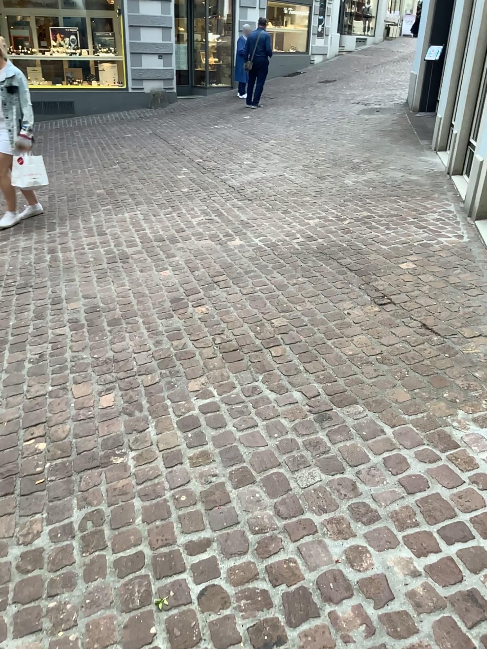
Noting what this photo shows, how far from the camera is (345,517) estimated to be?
1.76 meters

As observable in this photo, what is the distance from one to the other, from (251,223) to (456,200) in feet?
5.91

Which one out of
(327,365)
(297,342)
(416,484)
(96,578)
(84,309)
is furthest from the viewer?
(84,309)

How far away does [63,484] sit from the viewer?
6.70 ft

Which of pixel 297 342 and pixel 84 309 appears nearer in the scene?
pixel 297 342

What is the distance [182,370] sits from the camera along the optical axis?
267 cm

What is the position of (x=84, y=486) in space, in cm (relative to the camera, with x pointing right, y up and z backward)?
(-59, -63, -202)

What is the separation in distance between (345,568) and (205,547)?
43 cm

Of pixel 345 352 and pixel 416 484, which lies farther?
pixel 345 352

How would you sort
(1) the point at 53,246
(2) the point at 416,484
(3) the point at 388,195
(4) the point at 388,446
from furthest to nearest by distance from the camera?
(3) the point at 388,195 → (1) the point at 53,246 → (4) the point at 388,446 → (2) the point at 416,484

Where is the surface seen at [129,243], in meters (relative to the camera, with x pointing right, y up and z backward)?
(-0.93, 0.61, -4.47)

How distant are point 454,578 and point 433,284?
2.07m

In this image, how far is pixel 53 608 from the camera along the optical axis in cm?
159

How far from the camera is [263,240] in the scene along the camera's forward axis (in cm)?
421

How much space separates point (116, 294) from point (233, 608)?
7.96 ft

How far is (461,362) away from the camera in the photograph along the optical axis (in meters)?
2.52

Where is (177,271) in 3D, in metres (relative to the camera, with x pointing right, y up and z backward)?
(-0.46, 0.33, -3.84)

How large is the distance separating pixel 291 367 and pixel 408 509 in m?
0.96

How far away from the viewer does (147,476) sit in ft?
6.64

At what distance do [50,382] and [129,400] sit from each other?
48 cm

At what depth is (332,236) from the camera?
4180mm

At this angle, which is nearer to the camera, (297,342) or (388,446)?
(388,446)

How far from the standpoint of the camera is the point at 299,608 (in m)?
1.51
